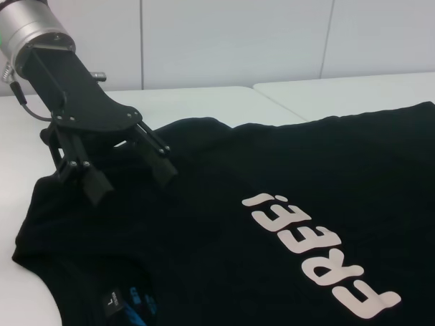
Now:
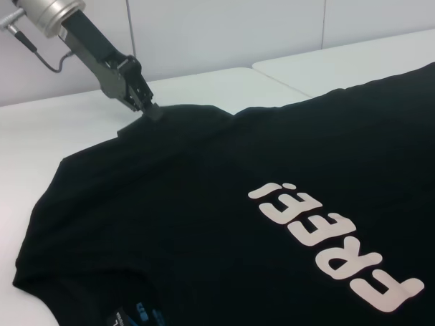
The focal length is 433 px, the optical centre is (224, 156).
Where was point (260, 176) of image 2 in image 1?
[254, 186]
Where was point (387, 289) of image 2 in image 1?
[366, 298]
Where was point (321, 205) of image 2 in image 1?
[310, 218]
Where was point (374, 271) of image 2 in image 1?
[355, 282]
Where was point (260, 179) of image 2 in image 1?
[254, 189]
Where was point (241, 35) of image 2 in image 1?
[246, 56]
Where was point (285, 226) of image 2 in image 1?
[275, 233]
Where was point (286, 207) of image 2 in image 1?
[277, 216]
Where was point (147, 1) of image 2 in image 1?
[160, 13]
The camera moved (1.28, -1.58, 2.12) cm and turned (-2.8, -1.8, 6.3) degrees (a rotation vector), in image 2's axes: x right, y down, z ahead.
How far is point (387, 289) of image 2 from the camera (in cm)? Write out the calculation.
Same point in image 1: (366, 298)
Lens distortion: small
Without the rotation = (366, 298) rotated by (2.8, 1.8, -6.3) degrees = (393, 259)
Shift in y = 259 - 289 = -30 px
Pixels from centre = 259 - 156 = 103 px
Depth = (focal length × move down - pixels from centre × move ahead) / shift = (433 × (-1.58) - 103 × 2.12) / (-30) = (-684.14 - 218.36) / (-30) = -902.5 / (-30) = 30.1 cm
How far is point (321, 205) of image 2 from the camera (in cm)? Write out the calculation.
Same point in image 1: (310, 218)
Lens distortion: small
Without the rotation = (310, 218) rotated by (2.8, 1.8, -6.3) degrees = (329, 186)
Shift in y = 186 - 205 = -19 px
Pixels from centre = 186 - 156 = 30 px
Depth = (focal length × move down - pixels from centre × move ahead) / shift = (433 × (-1.58) - 30 × 2.12) / (-19) = (-684.14 - 63.6) / (-19) = -747.74 / (-19) = 39.4 cm
